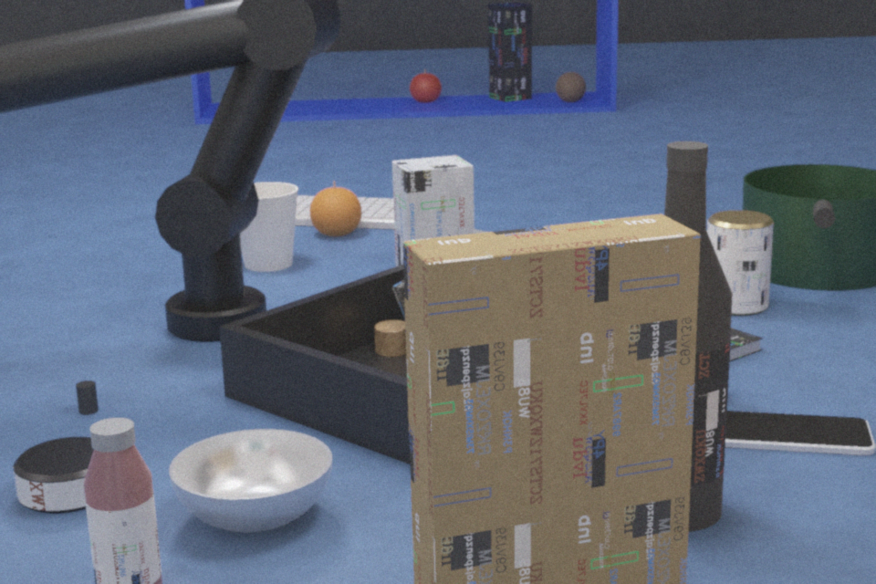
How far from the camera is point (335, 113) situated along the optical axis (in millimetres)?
2778

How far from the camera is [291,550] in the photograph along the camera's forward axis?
100.7 cm

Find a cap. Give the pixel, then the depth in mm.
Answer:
[87,397], 1266 mm

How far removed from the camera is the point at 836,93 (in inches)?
115.72

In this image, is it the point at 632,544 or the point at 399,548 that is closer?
the point at 632,544

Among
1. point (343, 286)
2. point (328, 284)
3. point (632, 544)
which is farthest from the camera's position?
point (328, 284)

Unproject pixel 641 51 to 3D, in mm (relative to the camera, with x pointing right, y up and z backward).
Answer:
(576, 683, -3684)

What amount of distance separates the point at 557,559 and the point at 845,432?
1.345 feet

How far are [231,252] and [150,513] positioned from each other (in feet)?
1.899

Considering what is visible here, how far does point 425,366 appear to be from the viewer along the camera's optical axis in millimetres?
824

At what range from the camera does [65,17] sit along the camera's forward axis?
3.766 meters

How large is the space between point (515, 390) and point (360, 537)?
25.4cm

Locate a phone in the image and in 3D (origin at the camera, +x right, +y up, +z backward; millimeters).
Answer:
[798,432], at (326, -128, -1173)

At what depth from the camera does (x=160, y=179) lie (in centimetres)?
226.2

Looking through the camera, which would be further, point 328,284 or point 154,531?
point 328,284

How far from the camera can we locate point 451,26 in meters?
3.819

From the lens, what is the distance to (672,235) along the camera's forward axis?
840 mm

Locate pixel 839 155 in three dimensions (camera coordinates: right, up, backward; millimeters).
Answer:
(718, 244, -2317)

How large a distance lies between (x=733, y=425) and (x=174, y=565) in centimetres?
52.1
